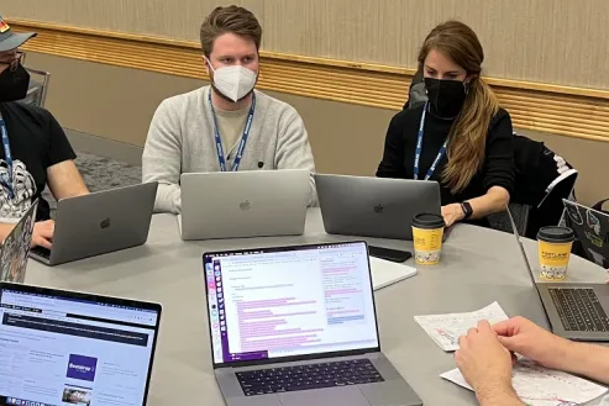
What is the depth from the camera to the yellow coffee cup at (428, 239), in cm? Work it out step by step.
Opposite edges: (428, 213), (428, 265)
Actual size across the line of sight ≈ 14.7 cm
Size in the image = 265 - 213 = 52 px
Focal length ≈ 930 px
Depth = focal length · actual size / size in the image = 930 · 14.7 / 52 = 262.9 cm
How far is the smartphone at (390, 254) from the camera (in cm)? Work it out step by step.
Opposite edges: (367, 250), (411, 257)
Actual size across the line of sight ≈ 12.8 cm
Size in the image = √((411 - 367)² + (257 - 250)²) = 45 px
Depth = focal length · actual size / size in the image = 930 · 12.8 / 45 = 264.5 cm
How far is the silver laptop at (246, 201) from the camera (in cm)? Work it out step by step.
Opposite edges: (180, 207), (311, 201)
Actual size across the line of sight ≈ 38.4 cm
Size in the image = √((311 - 180)² + (207 - 201)²) = 131 px
Depth = focal length · actual size / size in the image = 930 · 38.4 / 131 = 272.6 cm
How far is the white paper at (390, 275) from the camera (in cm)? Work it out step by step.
Opposite edges: (370, 271), (417, 271)
Actual size across the line of sight ≈ 12.7 cm
Size in the image = 417 - 370 = 47 px
Depth = focal length · actual size / size in the image = 930 · 12.7 / 47 = 251.3 cm
